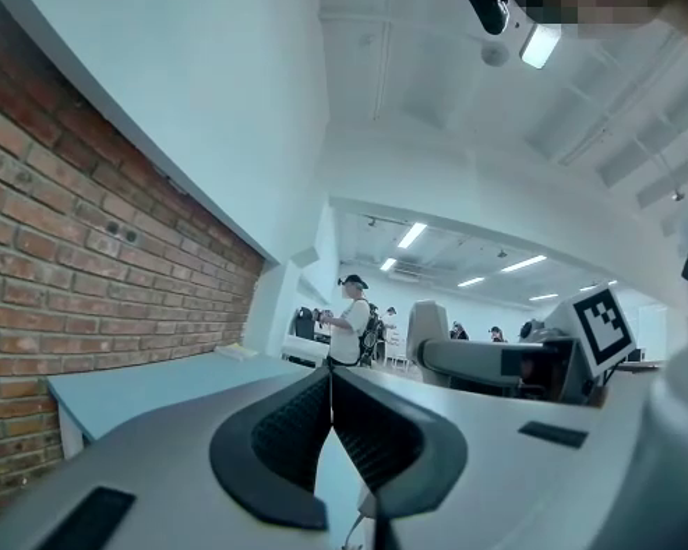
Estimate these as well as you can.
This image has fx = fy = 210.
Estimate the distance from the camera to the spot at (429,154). 187cm.
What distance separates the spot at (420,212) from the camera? 176cm.
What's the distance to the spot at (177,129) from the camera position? 40cm.
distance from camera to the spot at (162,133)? 36cm.
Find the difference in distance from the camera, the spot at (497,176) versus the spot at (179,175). 138cm.
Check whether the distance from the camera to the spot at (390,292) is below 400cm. No.
